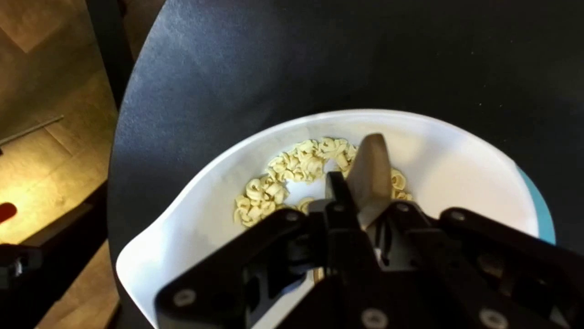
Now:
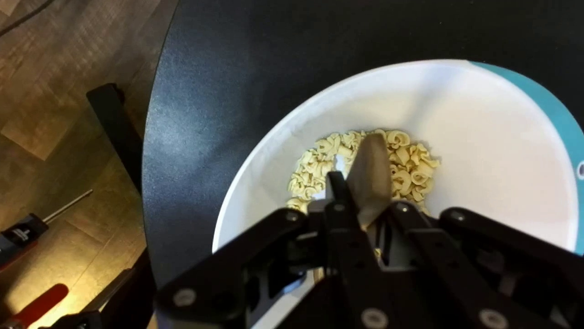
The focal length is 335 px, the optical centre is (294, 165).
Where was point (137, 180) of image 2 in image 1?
[120, 102]
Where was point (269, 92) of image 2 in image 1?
[273, 74]
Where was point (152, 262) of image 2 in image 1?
[108, 209]
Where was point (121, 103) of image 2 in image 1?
[121, 16]
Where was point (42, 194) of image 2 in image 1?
[17, 87]
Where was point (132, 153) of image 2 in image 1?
[121, 73]
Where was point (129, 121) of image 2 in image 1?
[126, 39]
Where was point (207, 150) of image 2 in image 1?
[193, 115]
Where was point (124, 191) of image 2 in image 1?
[104, 108]
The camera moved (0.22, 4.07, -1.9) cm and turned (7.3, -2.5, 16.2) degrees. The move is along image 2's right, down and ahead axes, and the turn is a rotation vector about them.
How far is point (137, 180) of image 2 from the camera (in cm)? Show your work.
In image 1: (120, 102)
Lens distortion: small
With the camera's turn undone = (120, 102) rotated by (-7.3, 2.5, -16.2) degrees = (135, 193)
Parallax in y = 193 - 180 = 13 px
Pixels from centre = 193 - 165 = 28 px
Depth = (focal length * move down - pixels from centre * move ahead) / parallax = (335 * 4.07 - 28 * (-1.9)) / 13 = (1363.45 - (-53.2)) / 13 = 1416.65 / 13 = 109.0 cm
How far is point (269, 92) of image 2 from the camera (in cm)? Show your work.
In image 1: (273, 74)
Lens distortion: small
With the camera's turn undone = (273, 74) rotated by (-7.3, 2.5, -16.2) degrees = (270, 125)
Parallax in y = 125 - 92 = 33 px
Pixels from centre = 125 - 165 = -40 px
Depth = (focal length * move down - pixels from centre * move ahead) / parallax = (335 * 4.07 - (-40) * (-1.9)) / 33 = (1363.45 - 76) / 33 = 1287.45 / 33 = 39.0 cm
